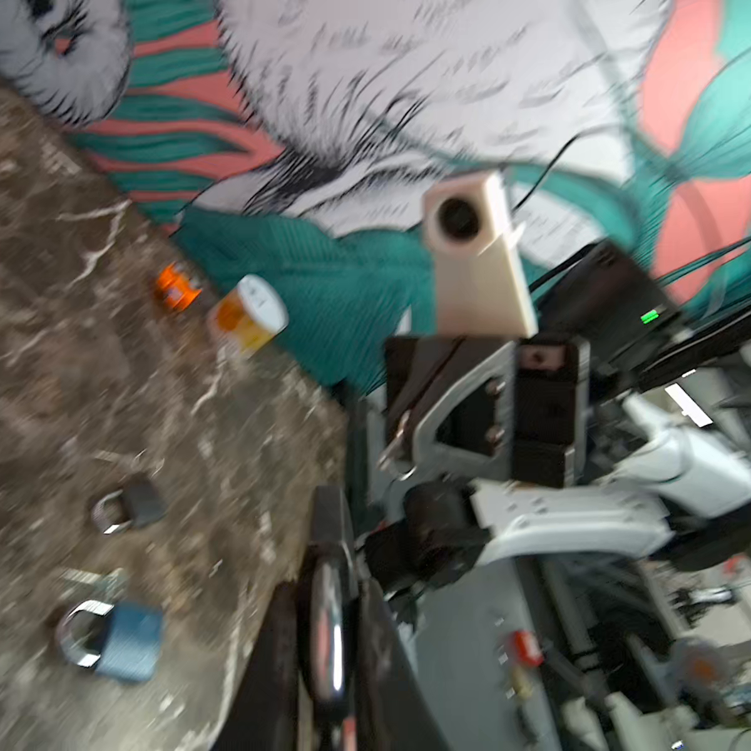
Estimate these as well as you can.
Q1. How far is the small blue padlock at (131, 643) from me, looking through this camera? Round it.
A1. around 10 inches

